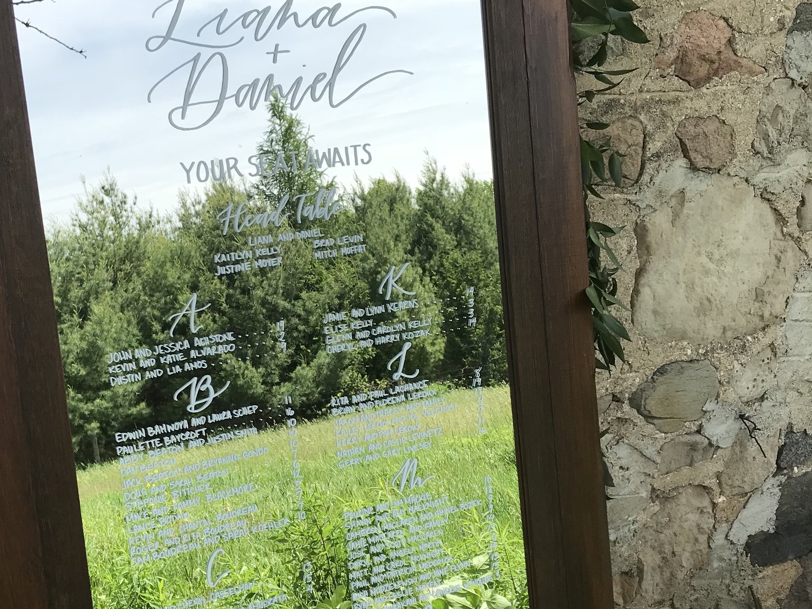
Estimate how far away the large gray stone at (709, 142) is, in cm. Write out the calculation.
Edges: (676, 135), (733, 135)
Real size ≈ 12.7 cm
Size in the image = 733 − 676 = 57 px
Focal length ≈ 990 px
Distance = focal length × real size / size in the image = 990 × 12.7 / 57 = 220.6 cm
